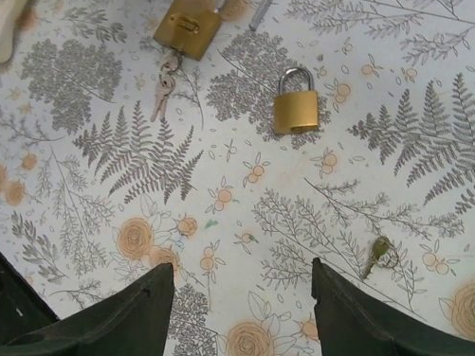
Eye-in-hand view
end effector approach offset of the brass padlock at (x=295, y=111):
18.3 cm
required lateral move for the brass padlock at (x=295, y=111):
right
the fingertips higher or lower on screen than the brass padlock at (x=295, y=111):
lower
